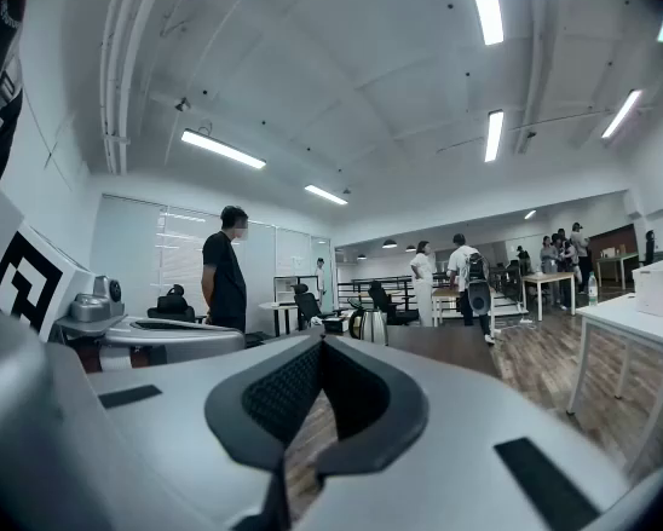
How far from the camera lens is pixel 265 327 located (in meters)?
3.594

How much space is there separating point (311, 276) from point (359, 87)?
3.156 m

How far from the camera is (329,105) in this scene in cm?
228.6

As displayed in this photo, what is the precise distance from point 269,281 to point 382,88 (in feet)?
13.348

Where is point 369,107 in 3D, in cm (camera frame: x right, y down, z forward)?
(64.3, -255.4, 231.9)

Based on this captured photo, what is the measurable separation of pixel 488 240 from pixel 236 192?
690.0 centimetres

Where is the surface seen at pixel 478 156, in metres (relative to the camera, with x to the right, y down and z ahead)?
(3.471, -2.451, 3.167)

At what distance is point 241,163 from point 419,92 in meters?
3.561

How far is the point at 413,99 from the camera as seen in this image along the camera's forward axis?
210.9cm

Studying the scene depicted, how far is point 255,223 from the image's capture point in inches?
143.04

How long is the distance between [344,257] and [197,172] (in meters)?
5.518

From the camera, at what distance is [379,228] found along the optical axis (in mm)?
4802

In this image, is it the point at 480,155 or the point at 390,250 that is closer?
the point at 480,155

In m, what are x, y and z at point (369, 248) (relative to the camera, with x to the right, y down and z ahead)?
(1.409, -0.616, 6.657)

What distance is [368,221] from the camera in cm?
499.5

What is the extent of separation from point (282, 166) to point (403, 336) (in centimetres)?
394.8

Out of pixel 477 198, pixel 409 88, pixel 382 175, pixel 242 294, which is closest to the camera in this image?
pixel 242 294

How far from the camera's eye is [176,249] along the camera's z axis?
7.923 ft

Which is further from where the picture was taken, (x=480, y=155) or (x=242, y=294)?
(x=480, y=155)

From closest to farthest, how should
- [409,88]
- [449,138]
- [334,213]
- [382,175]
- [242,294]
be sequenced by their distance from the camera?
[242,294], [409,88], [449,138], [382,175], [334,213]

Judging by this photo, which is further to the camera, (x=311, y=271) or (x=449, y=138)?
(x=311, y=271)

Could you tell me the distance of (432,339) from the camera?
99.4 cm

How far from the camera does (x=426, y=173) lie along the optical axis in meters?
3.979
